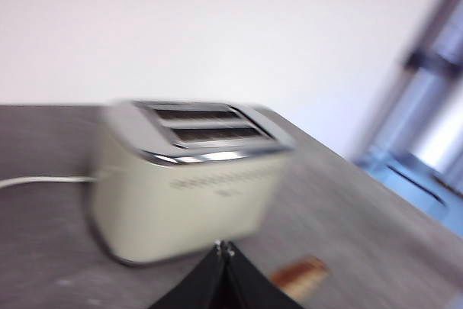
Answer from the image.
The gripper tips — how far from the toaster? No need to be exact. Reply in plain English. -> Close to 253 mm.
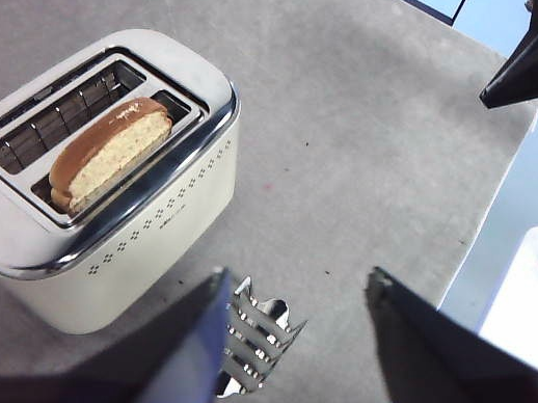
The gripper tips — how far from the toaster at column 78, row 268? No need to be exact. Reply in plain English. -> Close to 276 mm.
